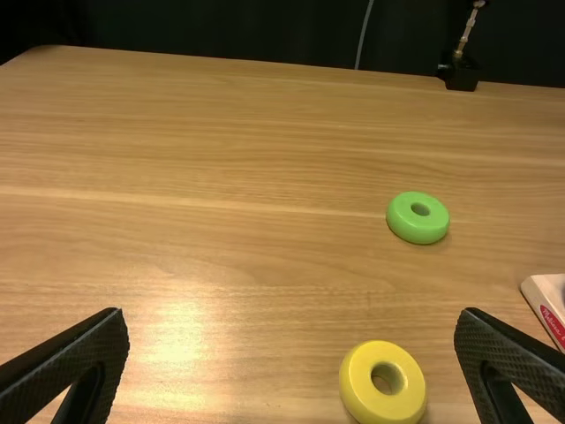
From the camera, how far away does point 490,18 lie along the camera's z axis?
54.8 cm

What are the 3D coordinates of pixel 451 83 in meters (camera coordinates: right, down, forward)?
(0.260, -0.199, 0.537)

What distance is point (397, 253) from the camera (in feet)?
0.930

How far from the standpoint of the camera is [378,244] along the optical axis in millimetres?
289

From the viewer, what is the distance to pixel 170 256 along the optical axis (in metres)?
0.264

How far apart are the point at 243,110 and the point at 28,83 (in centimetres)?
29.1

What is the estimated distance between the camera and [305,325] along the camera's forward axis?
0.230 m

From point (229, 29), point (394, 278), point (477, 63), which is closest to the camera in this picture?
point (394, 278)

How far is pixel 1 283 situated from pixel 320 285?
8.77 inches

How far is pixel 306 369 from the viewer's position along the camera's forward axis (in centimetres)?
20.8

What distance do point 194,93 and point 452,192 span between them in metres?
0.347

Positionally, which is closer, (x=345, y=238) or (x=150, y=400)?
(x=150, y=400)

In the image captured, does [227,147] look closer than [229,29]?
Yes

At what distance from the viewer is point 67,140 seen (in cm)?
36.8

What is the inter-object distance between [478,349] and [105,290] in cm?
23.6

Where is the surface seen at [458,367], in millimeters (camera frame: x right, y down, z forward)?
(109, 99, 216)

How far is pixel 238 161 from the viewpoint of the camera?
14.21 inches

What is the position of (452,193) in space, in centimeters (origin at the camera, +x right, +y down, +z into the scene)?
(16.9, -1.8, 34.7)

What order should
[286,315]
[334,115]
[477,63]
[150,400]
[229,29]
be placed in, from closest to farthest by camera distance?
[150,400] → [286,315] → [334,115] → [477,63] → [229,29]

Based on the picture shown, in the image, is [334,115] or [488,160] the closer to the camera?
[488,160]

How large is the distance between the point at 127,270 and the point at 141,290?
2.2 cm

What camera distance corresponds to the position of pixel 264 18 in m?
0.576

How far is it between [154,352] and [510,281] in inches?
10.50
